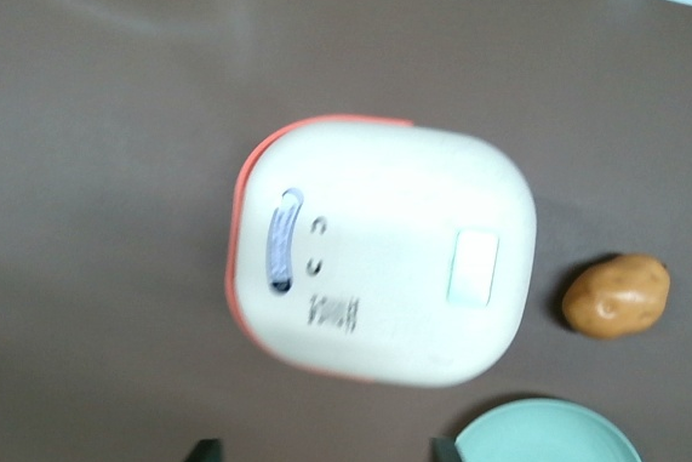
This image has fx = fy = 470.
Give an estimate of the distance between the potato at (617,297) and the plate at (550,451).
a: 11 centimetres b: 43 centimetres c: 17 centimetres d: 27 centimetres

c: 17 centimetres

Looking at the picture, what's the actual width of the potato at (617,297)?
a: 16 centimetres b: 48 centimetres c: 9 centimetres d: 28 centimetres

c: 9 centimetres

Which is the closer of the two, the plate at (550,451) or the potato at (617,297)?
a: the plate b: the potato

b: the potato

